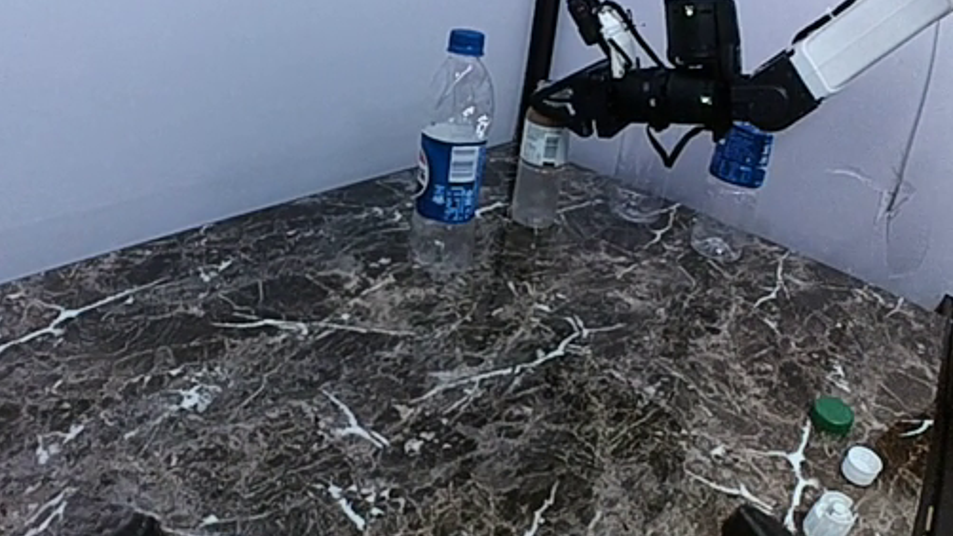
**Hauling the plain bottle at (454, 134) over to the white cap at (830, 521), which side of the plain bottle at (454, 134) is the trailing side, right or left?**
Left.

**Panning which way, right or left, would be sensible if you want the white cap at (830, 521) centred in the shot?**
Right.

